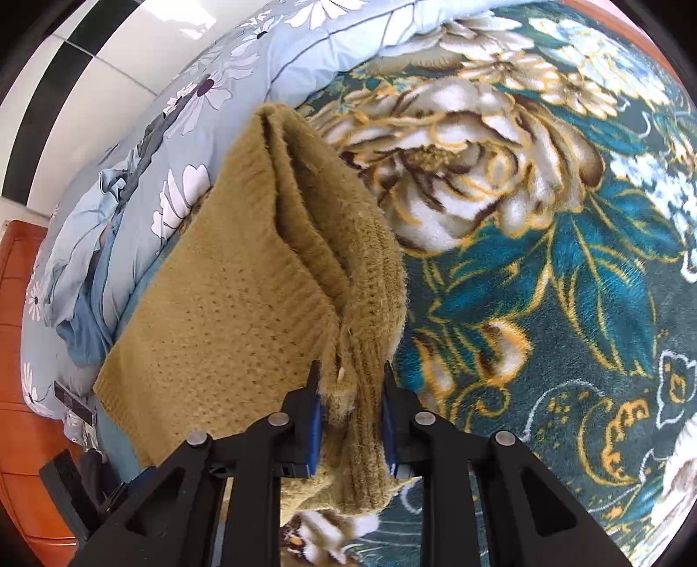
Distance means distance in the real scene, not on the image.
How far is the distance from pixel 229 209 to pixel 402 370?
0.17 metres

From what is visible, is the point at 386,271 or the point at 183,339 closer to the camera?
the point at 386,271

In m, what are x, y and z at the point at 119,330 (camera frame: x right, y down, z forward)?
(-0.412, 0.056, 0.349)

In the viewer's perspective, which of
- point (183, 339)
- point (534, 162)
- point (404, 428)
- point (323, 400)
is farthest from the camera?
point (183, 339)

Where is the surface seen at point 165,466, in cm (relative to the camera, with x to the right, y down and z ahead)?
(-5.2, 4.7, 5.2)

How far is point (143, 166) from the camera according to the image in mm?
329

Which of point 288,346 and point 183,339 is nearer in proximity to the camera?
point 288,346

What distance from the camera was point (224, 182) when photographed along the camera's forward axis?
180 mm

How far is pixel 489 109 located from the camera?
141 millimetres

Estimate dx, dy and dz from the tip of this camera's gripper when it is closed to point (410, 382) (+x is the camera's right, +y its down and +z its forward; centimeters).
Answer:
(3.3, 0.8, 0.8)

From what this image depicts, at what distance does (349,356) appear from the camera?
111 mm

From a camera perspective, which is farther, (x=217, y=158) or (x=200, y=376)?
(x=217, y=158)

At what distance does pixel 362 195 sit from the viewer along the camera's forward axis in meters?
0.15

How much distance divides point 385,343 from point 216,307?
5.32 inches

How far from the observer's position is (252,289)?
0.17 m

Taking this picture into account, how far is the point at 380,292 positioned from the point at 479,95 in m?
0.18

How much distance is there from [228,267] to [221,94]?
0.23m

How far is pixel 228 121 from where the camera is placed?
0.21 m

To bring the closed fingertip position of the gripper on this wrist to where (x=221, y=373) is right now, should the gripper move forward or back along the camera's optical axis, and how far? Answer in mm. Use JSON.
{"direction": "forward", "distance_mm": 41}

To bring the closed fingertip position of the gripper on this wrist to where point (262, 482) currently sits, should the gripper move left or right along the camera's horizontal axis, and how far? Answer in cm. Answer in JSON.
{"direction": "left", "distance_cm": 2.2}

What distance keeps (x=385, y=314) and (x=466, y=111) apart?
166mm

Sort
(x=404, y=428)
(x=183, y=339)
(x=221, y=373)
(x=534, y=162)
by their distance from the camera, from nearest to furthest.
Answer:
(x=404, y=428), (x=534, y=162), (x=221, y=373), (x=183, y=339)

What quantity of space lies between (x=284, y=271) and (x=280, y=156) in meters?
0.08

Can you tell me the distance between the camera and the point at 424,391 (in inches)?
5.21

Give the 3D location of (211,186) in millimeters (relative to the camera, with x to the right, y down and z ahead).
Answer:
(-157, -131, 261)

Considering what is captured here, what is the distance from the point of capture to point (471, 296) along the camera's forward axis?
0.13m

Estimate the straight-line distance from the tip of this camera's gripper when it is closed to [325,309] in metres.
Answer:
0.04
